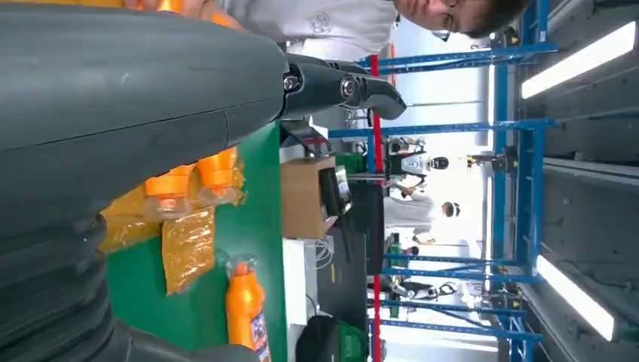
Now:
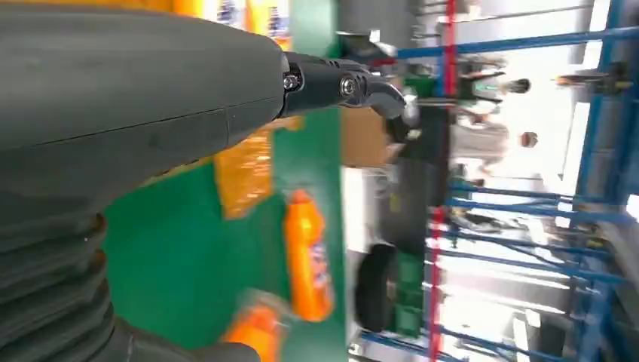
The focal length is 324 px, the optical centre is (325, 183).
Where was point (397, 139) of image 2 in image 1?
[333, 212]
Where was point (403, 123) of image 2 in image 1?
[339, 196]
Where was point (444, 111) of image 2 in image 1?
[377, 185]
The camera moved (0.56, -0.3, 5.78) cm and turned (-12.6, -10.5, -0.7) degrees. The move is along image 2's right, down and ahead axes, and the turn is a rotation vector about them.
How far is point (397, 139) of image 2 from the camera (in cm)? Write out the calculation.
Same point in image 1: (333, 212)
Lens distortion: small
Without the rotation = (333, 212) rotated by (12.6, 10.5, 0.7) degrees = (394, 141)
Parallax in x = 394 - 397 = -3 px, too small to triangulate
Depth ≈ 76.1 cm
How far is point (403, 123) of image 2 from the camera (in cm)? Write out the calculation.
Same point in image 1: (339, 196)
Lens distortion: small
Without the rotation = (339, 196) rotated by (12.6, 10.5, 0.7) degrees = (401, 124)
Parallax in x = 401 - 403 = -2 px, too small to triangulate
Depth ≈ 74.1 cm
